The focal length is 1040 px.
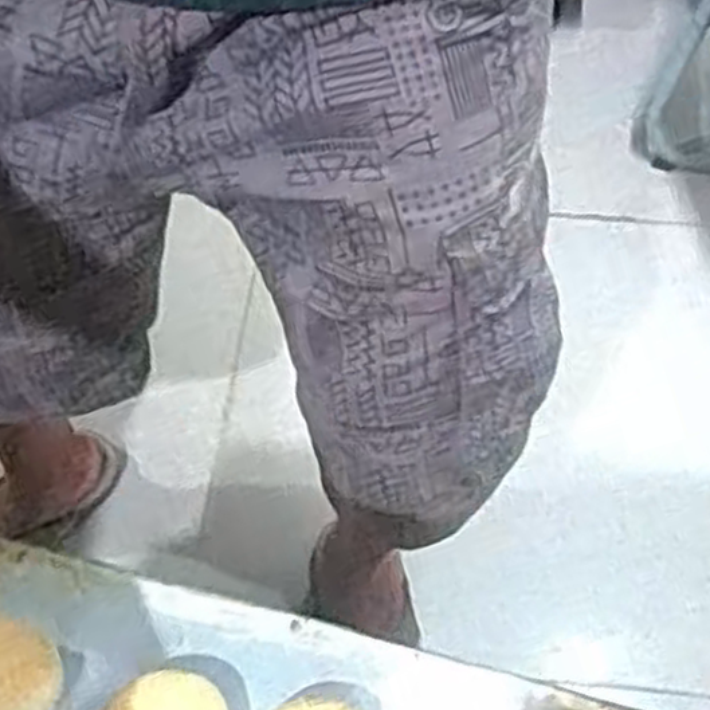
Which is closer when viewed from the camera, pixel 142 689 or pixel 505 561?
pixel 142 689

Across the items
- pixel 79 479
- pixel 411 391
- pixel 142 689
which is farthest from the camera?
pixel 79 479

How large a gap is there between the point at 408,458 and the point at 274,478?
21.69 inches

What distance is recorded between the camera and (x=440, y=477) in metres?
0.631

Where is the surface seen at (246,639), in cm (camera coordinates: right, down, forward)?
(-4.6, 12.0, 42.7)

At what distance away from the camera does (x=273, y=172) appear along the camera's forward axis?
538 millimetres

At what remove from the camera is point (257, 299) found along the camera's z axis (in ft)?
4.012

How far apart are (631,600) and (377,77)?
70.7 cm

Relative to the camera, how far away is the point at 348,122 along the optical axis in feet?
1.645

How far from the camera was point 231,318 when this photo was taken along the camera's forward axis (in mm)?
1203

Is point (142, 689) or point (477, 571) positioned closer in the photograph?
point (142, 689)

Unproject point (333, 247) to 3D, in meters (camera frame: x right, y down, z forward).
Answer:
(-0.011, -0.053, 0.545)

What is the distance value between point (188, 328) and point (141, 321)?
0.441m

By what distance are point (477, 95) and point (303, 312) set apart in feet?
0.493

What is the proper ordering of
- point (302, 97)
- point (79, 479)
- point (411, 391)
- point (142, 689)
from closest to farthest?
point (142, 689)
point (302, 97)
point (411, 391)
point (79, 479)

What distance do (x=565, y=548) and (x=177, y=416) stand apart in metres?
0.444

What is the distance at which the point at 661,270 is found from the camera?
122.6cm

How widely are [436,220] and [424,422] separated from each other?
0.427ft

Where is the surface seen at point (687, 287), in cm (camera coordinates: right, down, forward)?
(38.2, -7.3, 121.9)

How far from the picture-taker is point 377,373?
57.0cm

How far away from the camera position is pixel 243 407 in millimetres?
1172

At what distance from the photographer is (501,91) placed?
1.638ft

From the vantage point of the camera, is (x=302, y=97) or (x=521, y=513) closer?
(x=302, y=97)
